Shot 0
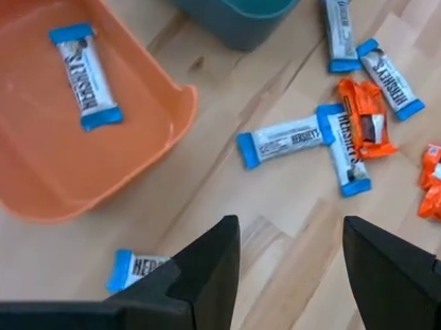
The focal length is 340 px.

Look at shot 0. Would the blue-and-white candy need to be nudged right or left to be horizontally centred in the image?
right
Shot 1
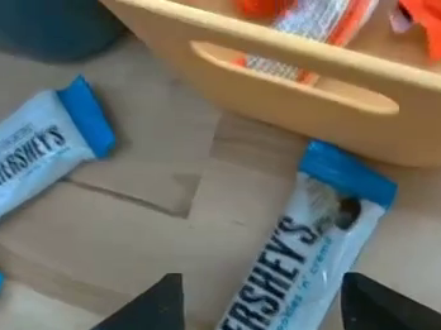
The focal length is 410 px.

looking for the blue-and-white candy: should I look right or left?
right
